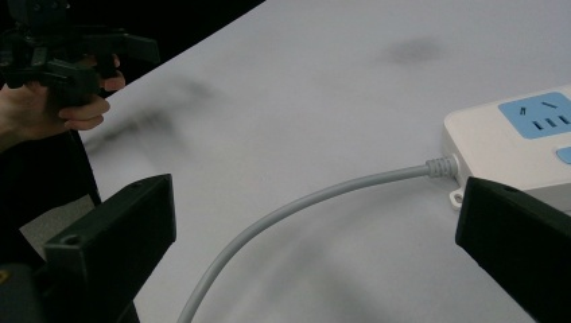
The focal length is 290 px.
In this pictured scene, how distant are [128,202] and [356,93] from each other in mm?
257

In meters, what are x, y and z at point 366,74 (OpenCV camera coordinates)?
(0.086, -0.091, 0.306)

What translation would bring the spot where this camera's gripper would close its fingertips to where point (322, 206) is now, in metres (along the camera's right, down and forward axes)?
(0.018, 0.026, 0.100)

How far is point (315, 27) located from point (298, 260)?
1.164ft

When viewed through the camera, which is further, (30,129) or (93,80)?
(30,129)

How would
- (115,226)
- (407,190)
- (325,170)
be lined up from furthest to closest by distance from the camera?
(325,170) → (407,190) → (115,226)

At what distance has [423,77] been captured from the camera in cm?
27.3

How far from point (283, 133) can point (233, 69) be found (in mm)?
193

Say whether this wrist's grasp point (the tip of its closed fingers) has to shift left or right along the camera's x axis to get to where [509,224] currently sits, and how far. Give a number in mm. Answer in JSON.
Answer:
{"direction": "right", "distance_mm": 47}

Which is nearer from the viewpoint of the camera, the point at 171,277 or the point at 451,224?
the point at 451,224

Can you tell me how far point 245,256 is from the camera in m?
0.206

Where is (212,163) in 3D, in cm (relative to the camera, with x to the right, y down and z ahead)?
(-7.2, 0.2, 29.2)

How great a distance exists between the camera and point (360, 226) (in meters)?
0.192

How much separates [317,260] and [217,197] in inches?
4.34

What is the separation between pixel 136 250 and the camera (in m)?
0.070

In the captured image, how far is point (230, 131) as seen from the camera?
0.319 m

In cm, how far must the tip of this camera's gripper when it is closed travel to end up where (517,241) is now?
6.5

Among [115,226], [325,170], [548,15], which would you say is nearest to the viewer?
[115,226]

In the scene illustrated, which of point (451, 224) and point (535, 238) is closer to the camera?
point (535, 238)

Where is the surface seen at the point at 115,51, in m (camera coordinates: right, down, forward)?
(-0.192, -0.124, 0.329)

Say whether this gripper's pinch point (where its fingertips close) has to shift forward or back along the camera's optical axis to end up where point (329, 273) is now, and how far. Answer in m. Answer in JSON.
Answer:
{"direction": "forward", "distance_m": 0.065}

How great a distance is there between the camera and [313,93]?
1.037 feet

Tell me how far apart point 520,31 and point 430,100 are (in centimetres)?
11.9

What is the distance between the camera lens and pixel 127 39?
33.2 centimetres

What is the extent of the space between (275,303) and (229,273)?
4.1 cm

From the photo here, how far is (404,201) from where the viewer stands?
19.3 centimetres

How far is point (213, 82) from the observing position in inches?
16.47
